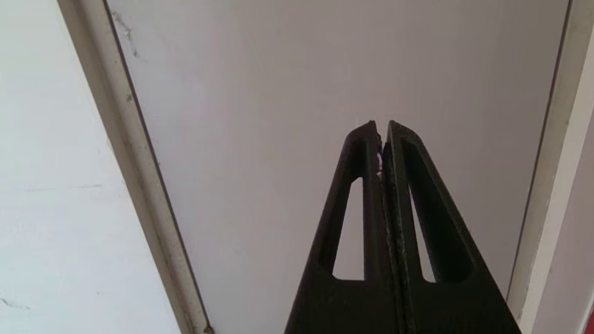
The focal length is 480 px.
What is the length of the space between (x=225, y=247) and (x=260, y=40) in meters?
0.321

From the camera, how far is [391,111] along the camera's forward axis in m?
0.594

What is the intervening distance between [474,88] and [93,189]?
1.620ft

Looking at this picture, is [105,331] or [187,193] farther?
[105,331]

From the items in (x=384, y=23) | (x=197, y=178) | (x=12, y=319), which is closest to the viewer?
(x=384, y=23)

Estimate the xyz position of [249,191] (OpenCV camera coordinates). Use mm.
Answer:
(-64, 33, 665)

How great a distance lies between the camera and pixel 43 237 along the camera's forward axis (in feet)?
2.237

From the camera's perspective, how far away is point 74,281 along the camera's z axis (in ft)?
2.394

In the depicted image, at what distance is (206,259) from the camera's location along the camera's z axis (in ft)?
2.425

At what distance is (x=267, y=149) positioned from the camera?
2.061 feet

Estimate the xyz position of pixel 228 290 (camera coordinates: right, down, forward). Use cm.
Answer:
(-10.7, 19.4, 77.4)

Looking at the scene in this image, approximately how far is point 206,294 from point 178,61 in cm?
38.9

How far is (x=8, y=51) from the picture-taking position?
53.5 cm

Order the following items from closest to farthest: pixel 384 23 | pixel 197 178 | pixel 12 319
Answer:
pixel 384 23
pixel 197 178
pixel 12 319

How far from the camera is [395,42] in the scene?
545 mm

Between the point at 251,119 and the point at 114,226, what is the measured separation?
243mm

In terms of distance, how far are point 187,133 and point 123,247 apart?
198 millimetres

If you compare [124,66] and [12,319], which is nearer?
[124,66]

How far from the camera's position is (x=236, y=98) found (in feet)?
1.930

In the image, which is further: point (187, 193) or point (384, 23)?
point (187, 193)

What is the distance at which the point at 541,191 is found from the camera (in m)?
0.651

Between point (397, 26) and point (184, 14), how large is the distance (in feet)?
0.772

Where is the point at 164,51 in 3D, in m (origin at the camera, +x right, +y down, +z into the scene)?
(-0.150, -0.131, 0.558)
